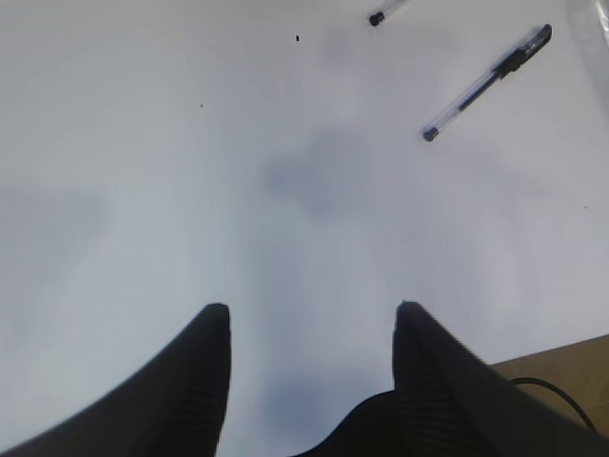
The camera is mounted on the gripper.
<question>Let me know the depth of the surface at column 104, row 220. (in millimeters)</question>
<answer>307</answer>
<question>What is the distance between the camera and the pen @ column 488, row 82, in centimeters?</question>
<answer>38.1</answer>
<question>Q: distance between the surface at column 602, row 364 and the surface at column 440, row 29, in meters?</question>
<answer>0.301</answer>
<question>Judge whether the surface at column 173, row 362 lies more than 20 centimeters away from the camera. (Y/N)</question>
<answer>N</answer>
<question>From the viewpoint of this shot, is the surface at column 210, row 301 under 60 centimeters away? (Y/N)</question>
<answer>Y</answer>
